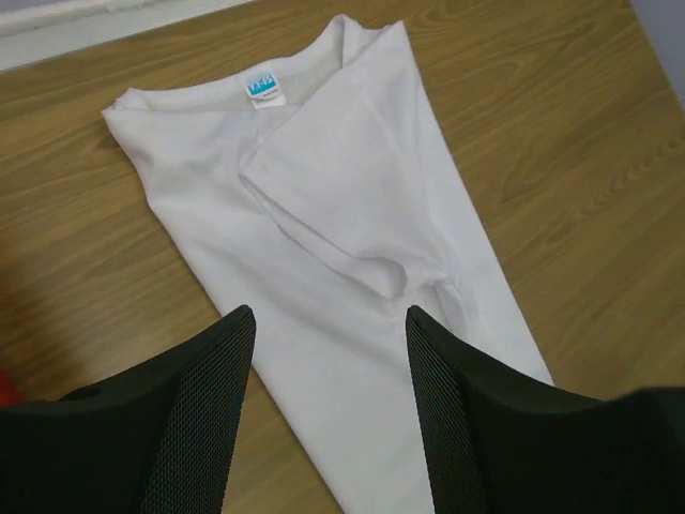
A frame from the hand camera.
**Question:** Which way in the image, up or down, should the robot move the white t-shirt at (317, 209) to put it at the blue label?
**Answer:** up

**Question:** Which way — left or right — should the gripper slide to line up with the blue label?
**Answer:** left

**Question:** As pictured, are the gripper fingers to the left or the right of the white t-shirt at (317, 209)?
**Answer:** right

